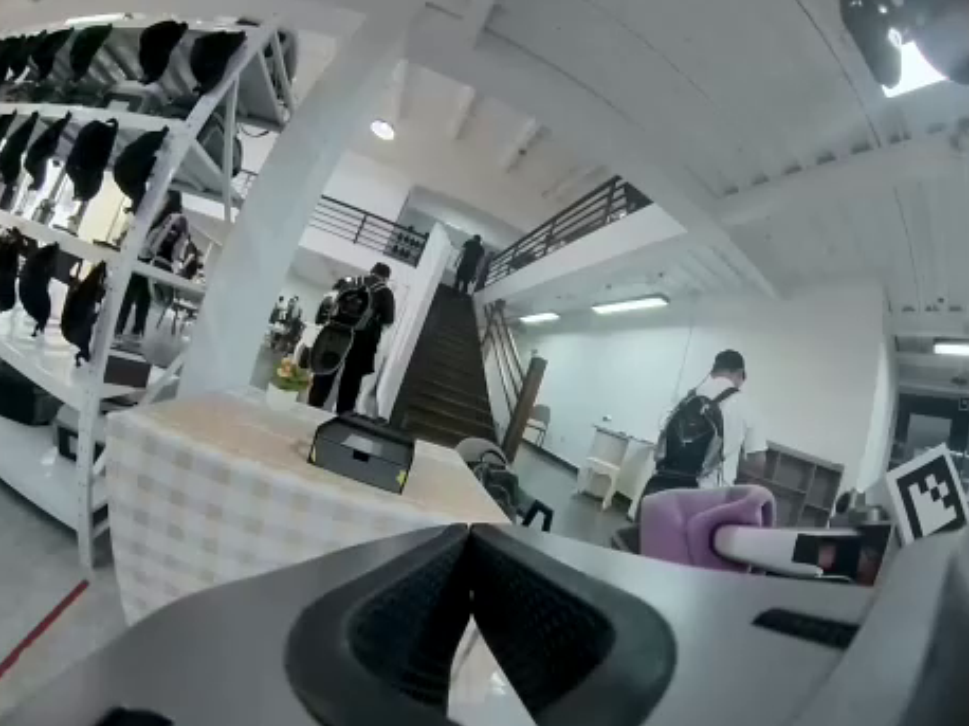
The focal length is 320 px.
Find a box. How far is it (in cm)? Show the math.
Location: (364, 451)
Endpoints: (316, 432), (412, 466)
Size in pixels = √((412 − 316)² + (466 − 432)²) = 102 px
Physical size ≈ 20.2 cm
Depth = focal length × physical size ÷ size in pixels = 320 × 20.2 ÷ 102 = 63.4 cm
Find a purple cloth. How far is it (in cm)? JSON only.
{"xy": [709, 515], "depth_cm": 19.9}
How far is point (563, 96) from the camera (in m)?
1.479
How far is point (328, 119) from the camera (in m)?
1.099
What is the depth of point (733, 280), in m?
2.630
